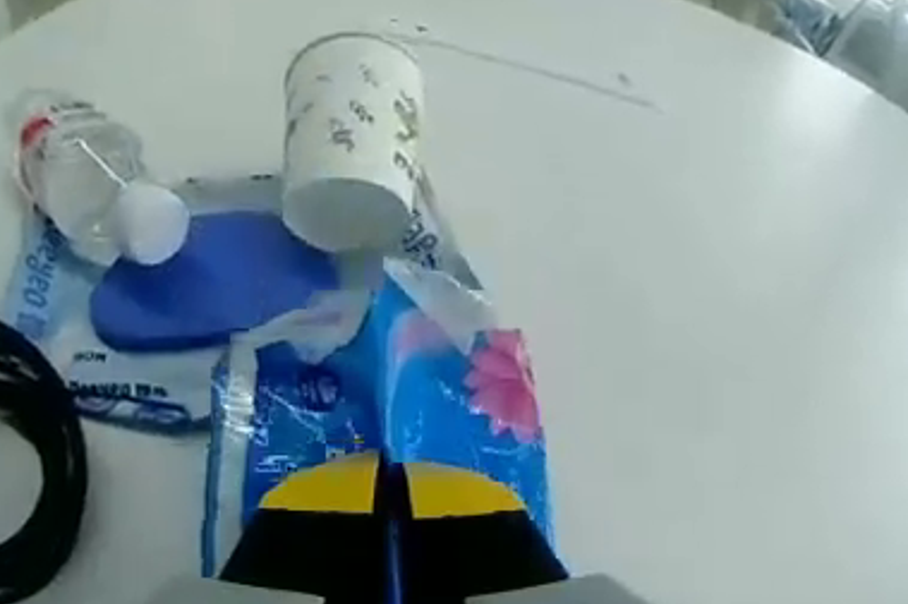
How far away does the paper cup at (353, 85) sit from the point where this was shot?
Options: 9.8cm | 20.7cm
20.7cm
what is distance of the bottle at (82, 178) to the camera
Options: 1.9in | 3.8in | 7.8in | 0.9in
7.8in
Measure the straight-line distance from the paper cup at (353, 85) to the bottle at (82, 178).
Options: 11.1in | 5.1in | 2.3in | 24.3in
5.1in
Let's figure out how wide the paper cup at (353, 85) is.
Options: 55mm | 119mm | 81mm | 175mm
55mm
